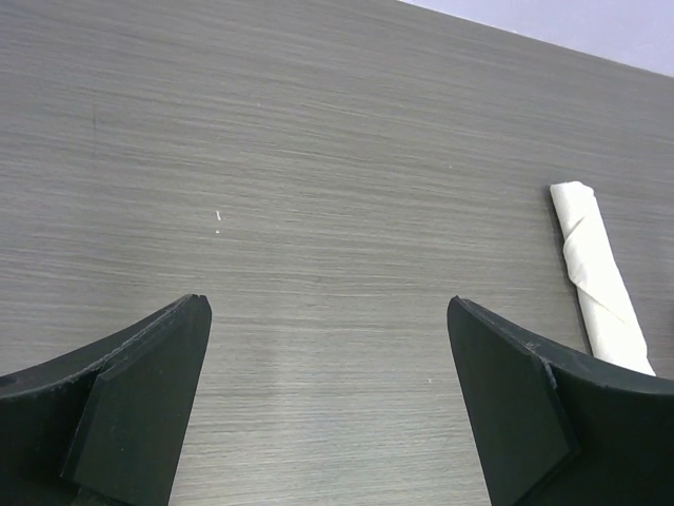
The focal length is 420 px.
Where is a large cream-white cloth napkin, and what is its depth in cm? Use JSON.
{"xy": [614, 331], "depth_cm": 47.8}
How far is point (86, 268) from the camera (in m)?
0.367
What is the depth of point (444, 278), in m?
0.471
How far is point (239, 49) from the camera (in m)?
0.488
